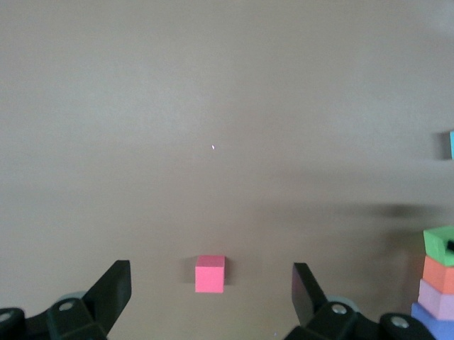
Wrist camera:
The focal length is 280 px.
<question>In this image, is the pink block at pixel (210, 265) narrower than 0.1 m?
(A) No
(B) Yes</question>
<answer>B</answer>
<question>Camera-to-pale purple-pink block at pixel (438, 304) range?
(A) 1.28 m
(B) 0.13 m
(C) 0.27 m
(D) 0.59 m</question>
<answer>D</answer>
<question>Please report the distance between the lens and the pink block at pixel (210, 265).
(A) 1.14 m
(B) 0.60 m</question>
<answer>B</answer>
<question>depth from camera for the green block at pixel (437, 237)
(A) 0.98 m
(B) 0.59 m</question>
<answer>B</answer>
